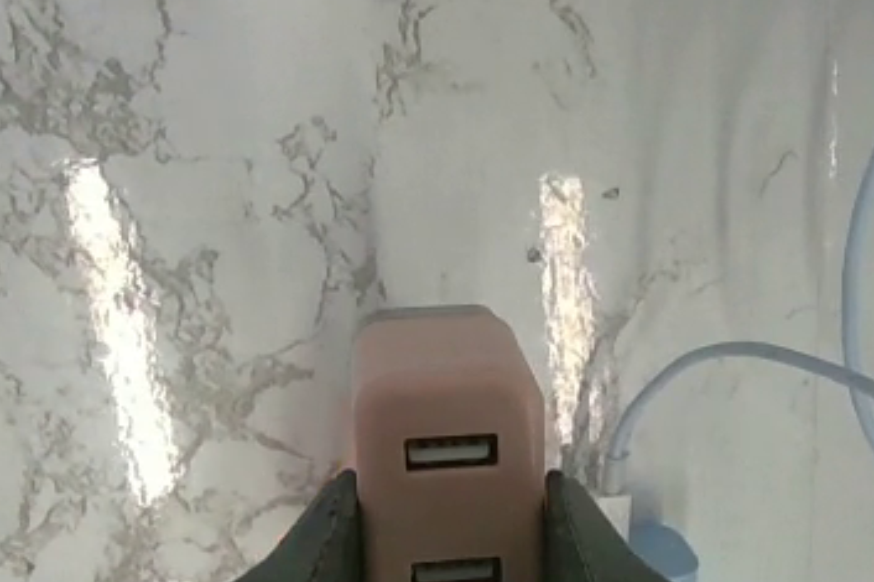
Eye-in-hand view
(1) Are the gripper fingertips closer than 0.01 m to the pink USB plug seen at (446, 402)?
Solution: Nope.
